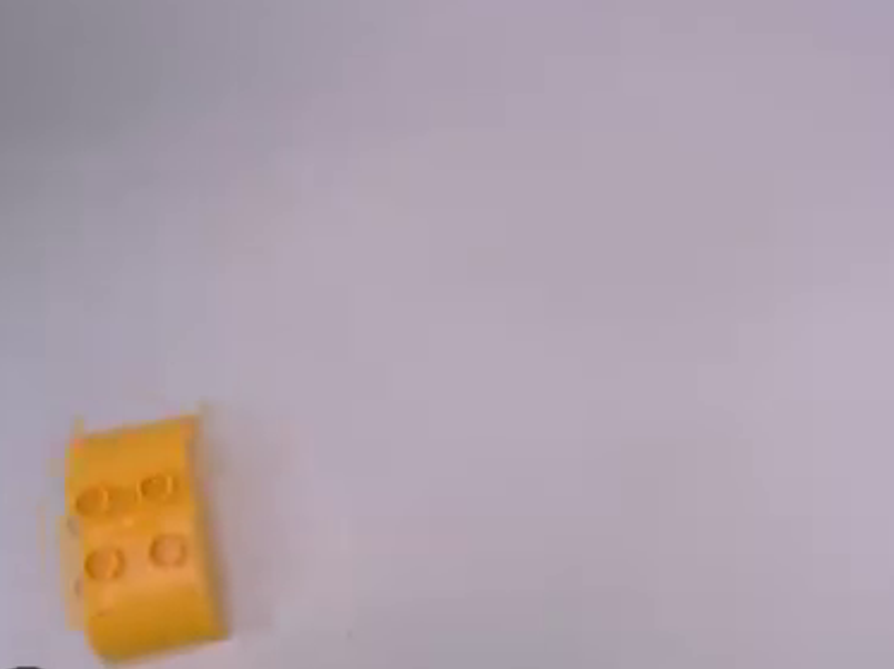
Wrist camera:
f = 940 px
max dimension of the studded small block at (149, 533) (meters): 0.061
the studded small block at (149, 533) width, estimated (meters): 0.036
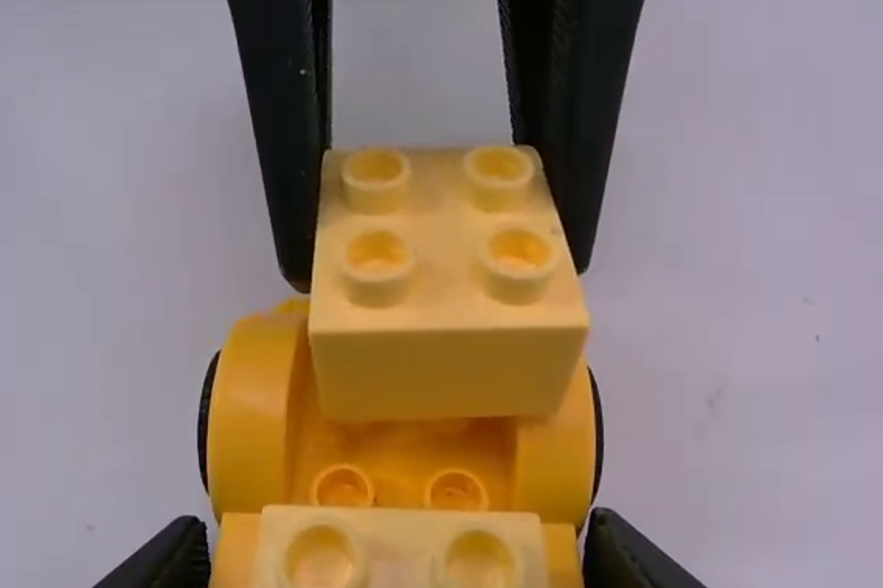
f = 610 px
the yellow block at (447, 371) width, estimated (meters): 0.031
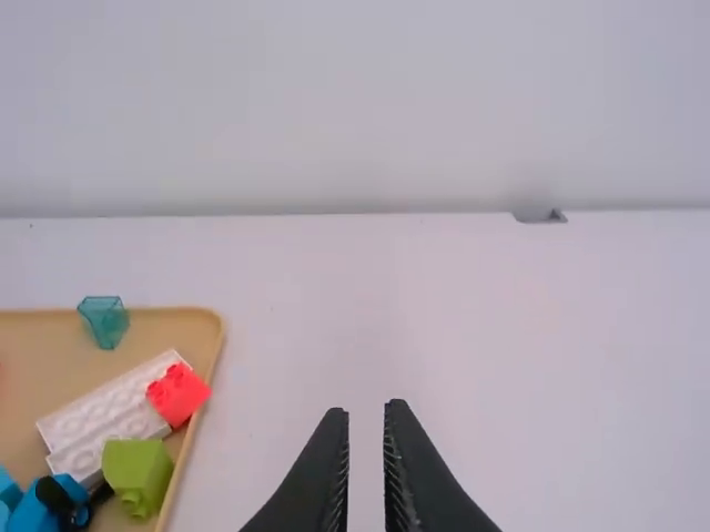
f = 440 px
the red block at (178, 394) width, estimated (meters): 0.035
